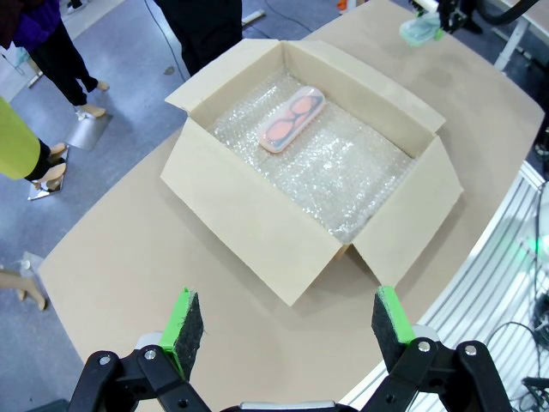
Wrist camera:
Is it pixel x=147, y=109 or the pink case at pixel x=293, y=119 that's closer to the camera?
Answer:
Should be the pink case at pixel x=293, y=119.
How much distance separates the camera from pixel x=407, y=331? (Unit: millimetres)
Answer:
About 100 millimetres.
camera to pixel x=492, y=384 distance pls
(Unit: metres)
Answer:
About 0.066 metres.
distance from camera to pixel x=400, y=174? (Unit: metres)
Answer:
I'd estimate 0.544 metres.
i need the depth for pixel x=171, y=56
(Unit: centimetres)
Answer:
199.0 centimetres.
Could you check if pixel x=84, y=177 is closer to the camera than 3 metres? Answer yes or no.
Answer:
Yes.
